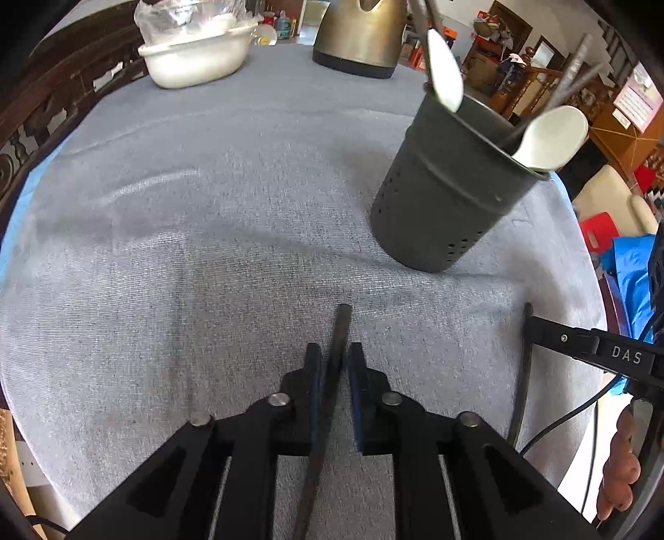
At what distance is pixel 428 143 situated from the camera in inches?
3.72

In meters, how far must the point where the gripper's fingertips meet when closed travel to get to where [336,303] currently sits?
0.03

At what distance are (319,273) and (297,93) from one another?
23.3 cm

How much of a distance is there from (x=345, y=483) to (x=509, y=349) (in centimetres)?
13.4

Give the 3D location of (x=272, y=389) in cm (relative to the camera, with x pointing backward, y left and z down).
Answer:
(-10.5, 2.7, 4.7)

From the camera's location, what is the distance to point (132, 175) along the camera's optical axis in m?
0.14

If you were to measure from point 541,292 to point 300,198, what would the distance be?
0.23 metres

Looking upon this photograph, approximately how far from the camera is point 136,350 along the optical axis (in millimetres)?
98

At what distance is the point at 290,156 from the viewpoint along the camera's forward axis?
17.6cm

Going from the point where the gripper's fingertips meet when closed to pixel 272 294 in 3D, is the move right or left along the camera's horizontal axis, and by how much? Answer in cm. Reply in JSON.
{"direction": "left", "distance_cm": 3.0}

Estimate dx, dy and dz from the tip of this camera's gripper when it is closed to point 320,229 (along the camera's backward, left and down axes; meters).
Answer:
(-0.021, 0.006, -0.068)

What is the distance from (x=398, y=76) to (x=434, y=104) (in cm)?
40.5

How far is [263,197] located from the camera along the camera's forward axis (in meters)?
0.15

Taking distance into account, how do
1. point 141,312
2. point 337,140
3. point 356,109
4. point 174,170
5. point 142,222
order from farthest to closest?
1. point 356,109
2. point 337,140
3. point 174,170
4. point 142,222
5. point 141,312

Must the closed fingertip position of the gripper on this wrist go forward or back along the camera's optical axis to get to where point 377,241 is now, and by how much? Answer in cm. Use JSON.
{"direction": "forward", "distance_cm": 2.5}

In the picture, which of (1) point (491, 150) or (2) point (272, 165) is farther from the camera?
(2) point (272, 165)

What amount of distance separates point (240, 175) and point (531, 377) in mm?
258

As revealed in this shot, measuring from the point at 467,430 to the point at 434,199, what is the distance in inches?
3.87

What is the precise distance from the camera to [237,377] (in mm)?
104

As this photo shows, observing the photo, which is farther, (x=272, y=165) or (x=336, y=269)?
(x=272, y=165)

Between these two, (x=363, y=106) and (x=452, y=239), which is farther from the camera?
(x=363, y=106)

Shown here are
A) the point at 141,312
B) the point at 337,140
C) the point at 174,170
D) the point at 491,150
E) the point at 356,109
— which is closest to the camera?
the point at 491,150

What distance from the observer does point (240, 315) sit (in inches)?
4.63

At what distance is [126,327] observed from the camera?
0.10m

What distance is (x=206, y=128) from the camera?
17.6 cm

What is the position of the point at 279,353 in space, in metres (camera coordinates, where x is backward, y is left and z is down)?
(-0.114, 0.024, 0.032)

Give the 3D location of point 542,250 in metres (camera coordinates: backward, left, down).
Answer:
(-0.203, -0.227, -0.037)
